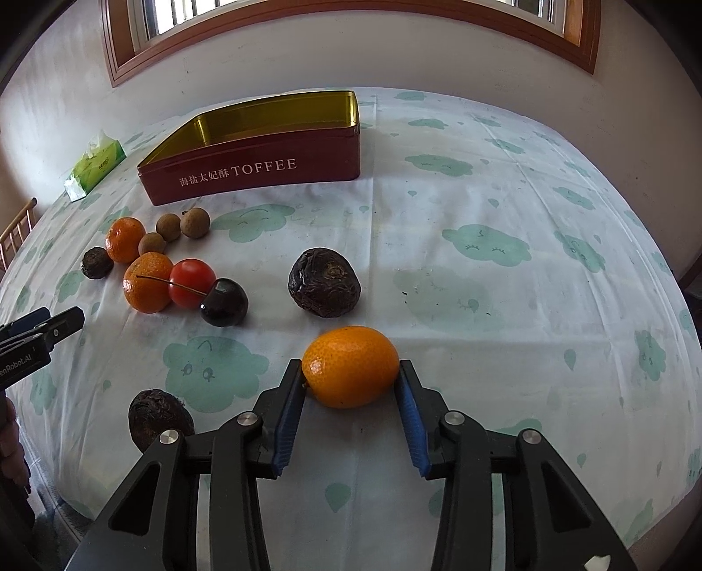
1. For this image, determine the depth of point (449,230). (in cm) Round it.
19 centimetres or so.
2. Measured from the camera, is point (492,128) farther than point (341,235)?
yes
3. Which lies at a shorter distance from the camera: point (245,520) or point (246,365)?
Point (245,520) is the nearer one.
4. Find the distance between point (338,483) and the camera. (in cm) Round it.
10 centimetres.
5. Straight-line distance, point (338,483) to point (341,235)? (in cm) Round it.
Around 15 centimetres.
